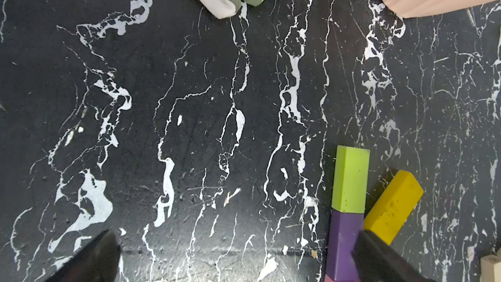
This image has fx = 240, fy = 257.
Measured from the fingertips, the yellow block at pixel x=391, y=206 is 23.1 cm away.
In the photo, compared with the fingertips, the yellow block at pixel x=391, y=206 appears higher.
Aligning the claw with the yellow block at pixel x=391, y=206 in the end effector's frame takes 16.0 cm to the right and 11.5 cm down.
